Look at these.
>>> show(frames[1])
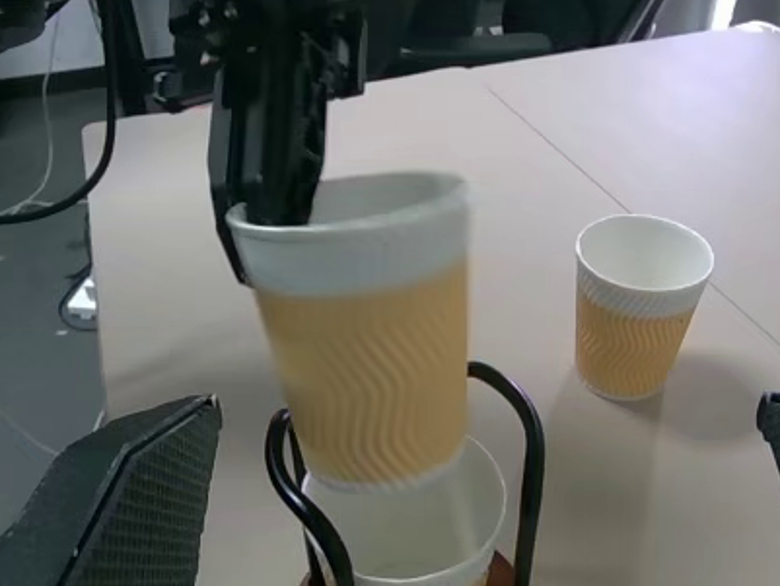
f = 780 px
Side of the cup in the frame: right.
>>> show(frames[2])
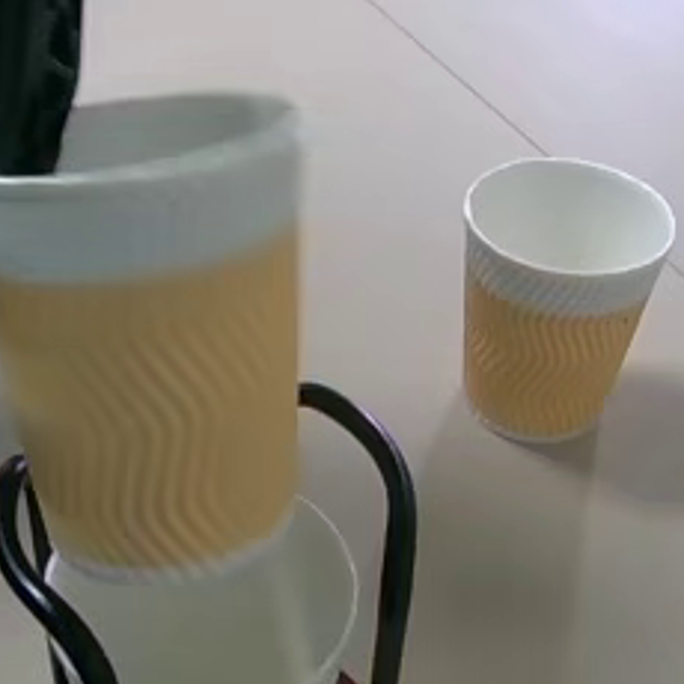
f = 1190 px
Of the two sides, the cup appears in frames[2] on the right.
